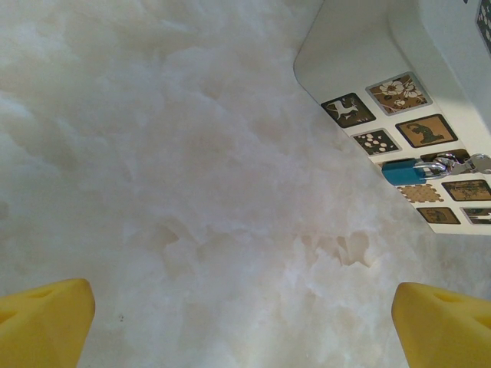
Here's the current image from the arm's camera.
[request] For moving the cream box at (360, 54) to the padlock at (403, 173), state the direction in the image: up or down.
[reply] down
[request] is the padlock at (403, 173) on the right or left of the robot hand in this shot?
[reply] right
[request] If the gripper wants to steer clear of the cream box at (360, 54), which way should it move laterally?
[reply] left
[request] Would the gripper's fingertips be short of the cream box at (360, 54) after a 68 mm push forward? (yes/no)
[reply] Yes
